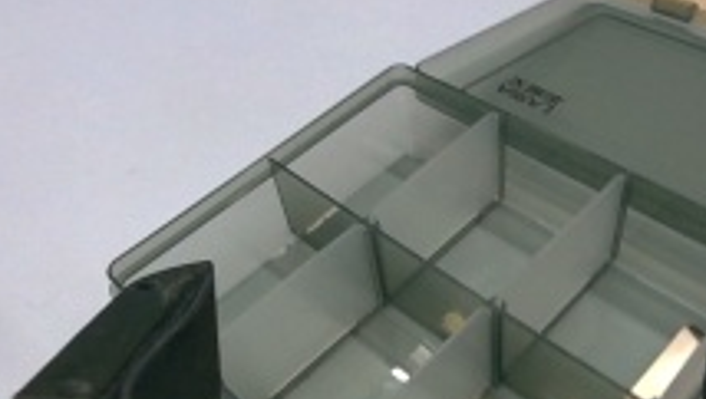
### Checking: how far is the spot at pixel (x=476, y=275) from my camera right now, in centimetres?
24.6 centimeters

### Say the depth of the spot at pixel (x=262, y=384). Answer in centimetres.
21.4 centimeters

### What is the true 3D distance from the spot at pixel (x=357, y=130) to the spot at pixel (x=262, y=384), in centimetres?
10.1 centimeters

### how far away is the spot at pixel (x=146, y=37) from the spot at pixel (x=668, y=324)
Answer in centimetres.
29.5 centimeters

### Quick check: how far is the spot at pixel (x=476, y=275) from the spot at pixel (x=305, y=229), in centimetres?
6.3 centimeters

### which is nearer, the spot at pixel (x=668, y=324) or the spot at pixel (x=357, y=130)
the spot at pixel (x=668, y=324)

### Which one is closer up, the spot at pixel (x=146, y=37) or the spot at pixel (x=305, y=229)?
the spot at pixel (x=305, y=229)

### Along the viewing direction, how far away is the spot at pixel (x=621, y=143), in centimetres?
27.0 centimeters

